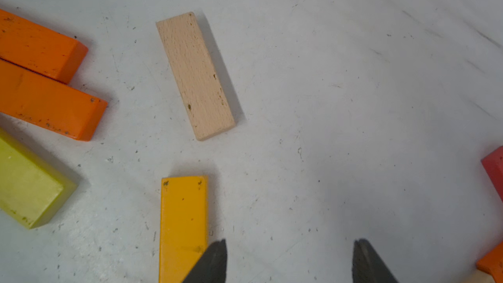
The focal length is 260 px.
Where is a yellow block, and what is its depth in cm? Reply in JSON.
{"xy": [7, 173], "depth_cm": 16.3}
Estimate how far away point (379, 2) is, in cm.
25.1
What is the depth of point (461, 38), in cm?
26.1
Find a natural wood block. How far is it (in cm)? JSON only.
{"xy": [211, 119], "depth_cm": 19.0}
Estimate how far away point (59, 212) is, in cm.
17.5
